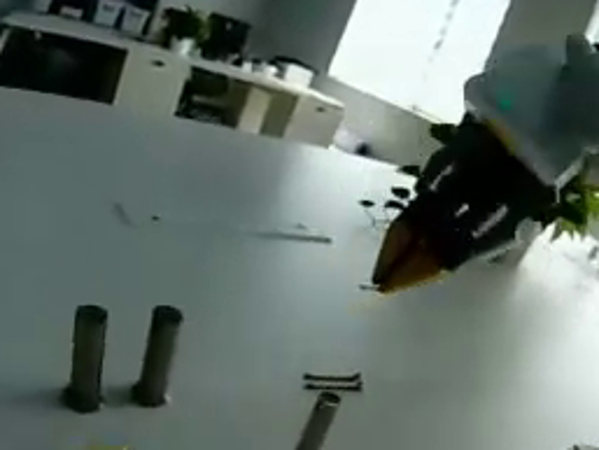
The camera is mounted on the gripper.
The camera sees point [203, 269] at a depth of 489 millimeters.
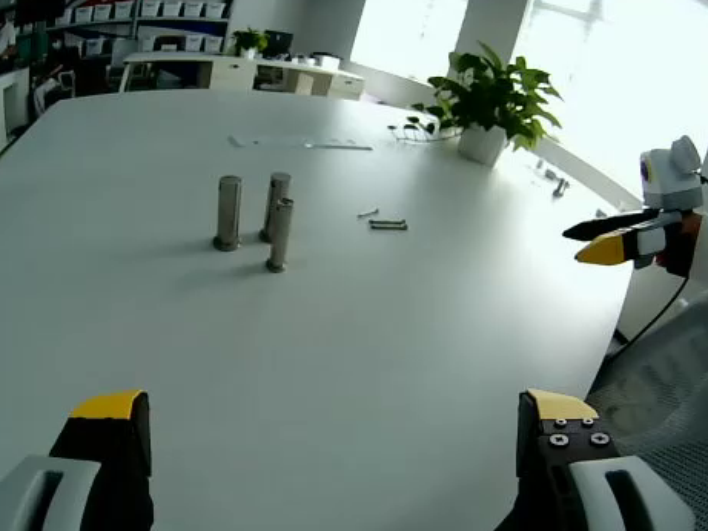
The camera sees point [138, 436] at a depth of 72 millimeters.
